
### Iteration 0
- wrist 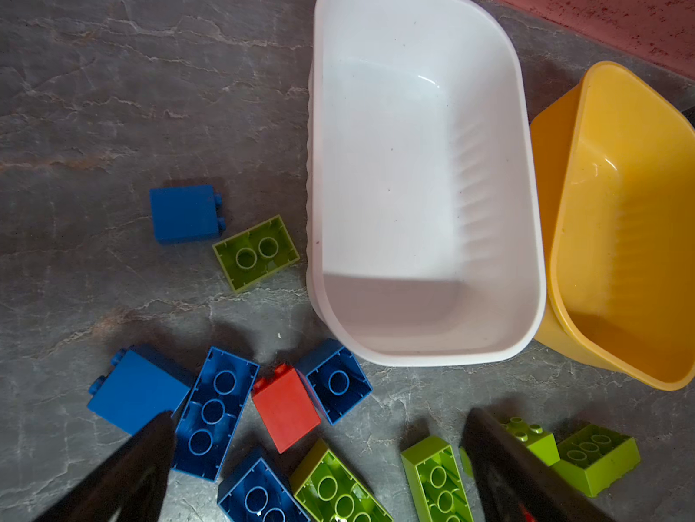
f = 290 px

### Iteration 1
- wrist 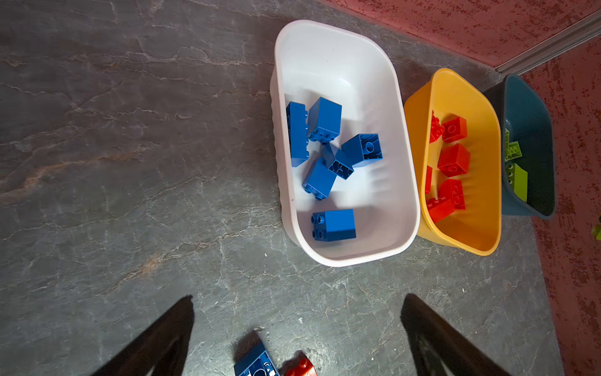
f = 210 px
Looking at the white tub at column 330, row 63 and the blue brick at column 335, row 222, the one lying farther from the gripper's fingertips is the white tub.
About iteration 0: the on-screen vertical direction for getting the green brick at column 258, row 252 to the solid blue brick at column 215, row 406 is down
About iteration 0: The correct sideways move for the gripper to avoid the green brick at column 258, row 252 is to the right.
